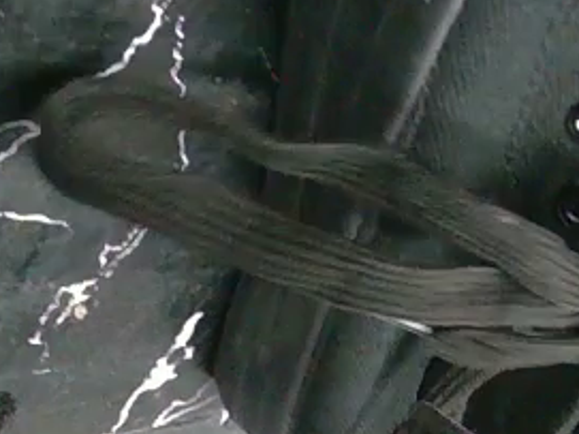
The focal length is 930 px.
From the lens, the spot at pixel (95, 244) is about 15.9 centimeters away.
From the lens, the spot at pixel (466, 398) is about 19.2 centimeters away.
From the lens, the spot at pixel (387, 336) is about 17.7 centimeters away.
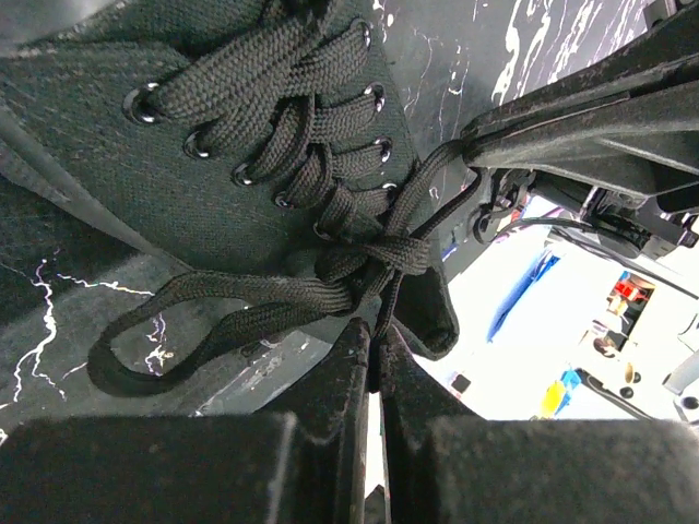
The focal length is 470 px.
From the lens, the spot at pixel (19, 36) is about 7.0 centimeters away.
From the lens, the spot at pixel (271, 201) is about 13.1 centimeters away.
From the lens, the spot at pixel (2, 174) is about 10.2 centimeters away.
